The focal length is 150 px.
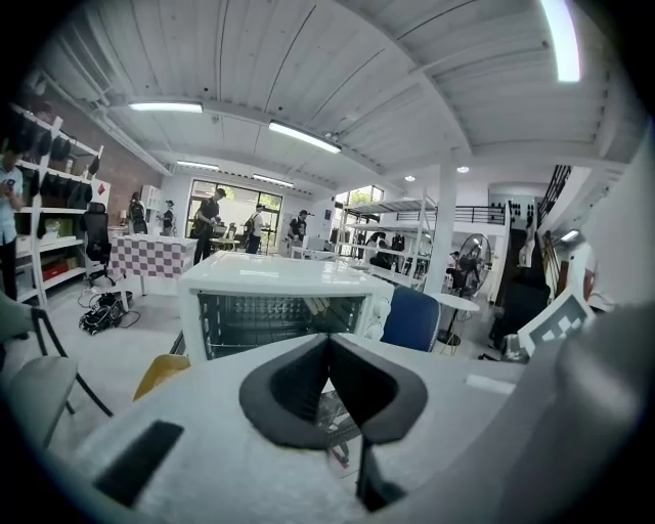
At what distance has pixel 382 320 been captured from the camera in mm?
356

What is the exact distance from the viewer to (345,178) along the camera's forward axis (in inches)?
163.85

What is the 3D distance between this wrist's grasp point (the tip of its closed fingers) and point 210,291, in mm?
196

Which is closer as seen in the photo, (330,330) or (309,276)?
(309,276)

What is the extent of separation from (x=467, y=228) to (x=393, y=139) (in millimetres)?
5890

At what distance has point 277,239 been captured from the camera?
481.6cm

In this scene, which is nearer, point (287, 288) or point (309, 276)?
point (287, 288)

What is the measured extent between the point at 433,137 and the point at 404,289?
2.64 m

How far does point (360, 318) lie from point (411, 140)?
10.038 feet

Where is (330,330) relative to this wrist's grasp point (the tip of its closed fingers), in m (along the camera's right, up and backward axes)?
(-0.004, -0.161, -0.318)

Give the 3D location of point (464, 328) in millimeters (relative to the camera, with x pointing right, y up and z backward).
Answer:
(2012, -1056, -1739)

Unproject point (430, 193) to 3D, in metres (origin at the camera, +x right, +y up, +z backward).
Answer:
(2.738, 1.704, -3.555)

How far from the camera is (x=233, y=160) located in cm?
316.0

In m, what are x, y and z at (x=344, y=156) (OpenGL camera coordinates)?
(0.315, 2.018, -2.755)

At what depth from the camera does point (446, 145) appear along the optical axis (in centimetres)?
187.5

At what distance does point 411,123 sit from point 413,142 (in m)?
0.49

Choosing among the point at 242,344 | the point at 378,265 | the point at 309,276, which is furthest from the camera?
the point at 378,265

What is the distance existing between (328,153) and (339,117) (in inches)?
43.29

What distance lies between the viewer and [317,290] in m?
0.26

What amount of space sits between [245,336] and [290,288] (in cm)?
31.7

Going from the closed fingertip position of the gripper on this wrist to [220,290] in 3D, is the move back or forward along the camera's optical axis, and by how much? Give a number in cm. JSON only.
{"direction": "forward", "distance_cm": 8.4}

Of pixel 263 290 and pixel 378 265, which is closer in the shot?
pixel 263 290

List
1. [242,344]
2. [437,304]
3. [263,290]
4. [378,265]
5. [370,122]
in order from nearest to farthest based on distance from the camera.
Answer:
[263,290] → [242,344] → [437,304] → [370,122] → [378,265]

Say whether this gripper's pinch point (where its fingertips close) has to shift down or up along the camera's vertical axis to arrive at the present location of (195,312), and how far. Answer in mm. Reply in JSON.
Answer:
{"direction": "down", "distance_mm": 32}

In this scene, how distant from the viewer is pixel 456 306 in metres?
1.05

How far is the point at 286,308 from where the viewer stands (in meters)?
0.50

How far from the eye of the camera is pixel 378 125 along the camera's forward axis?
6.320 ft
